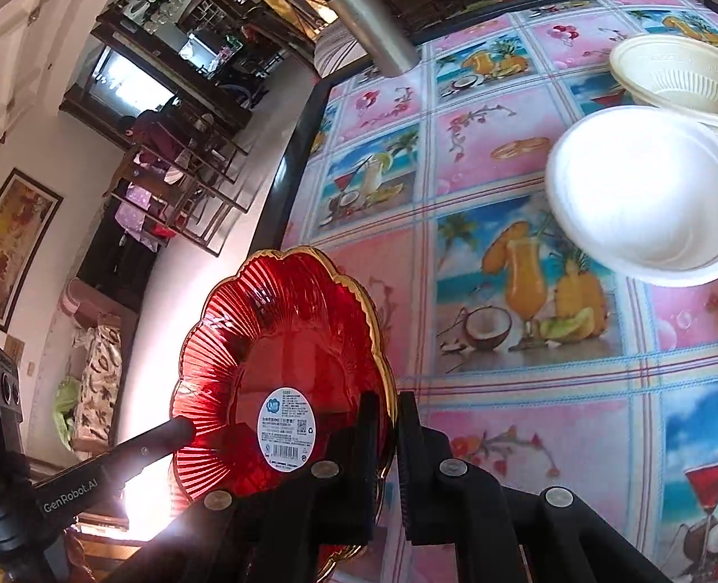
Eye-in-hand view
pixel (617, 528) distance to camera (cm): 10.8
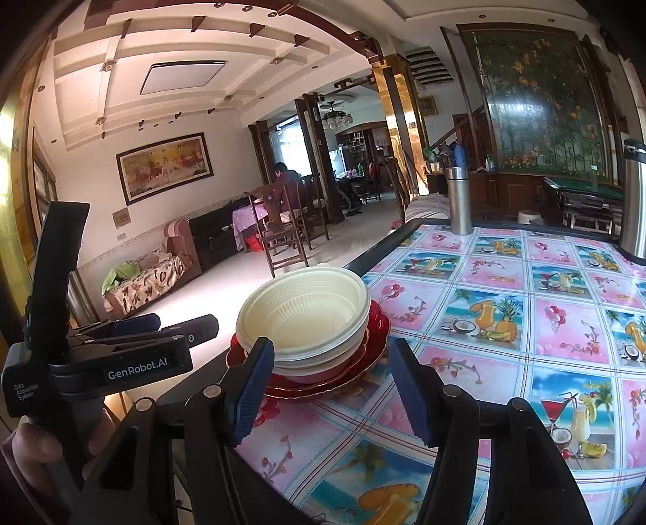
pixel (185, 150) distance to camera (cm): 370.2
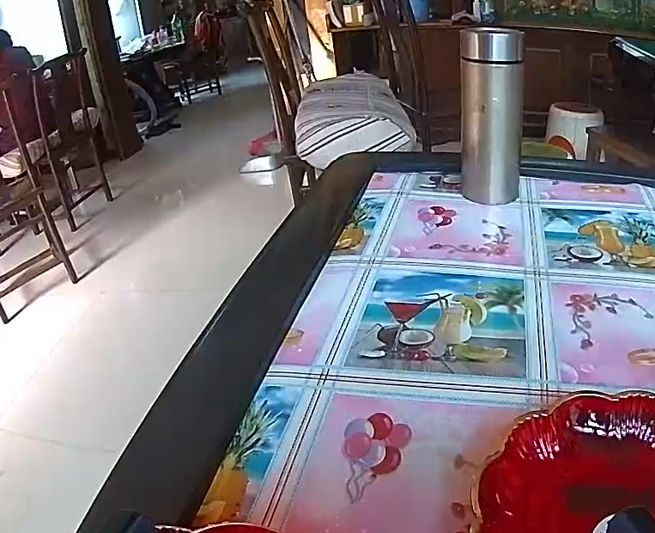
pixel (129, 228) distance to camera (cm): 270.2
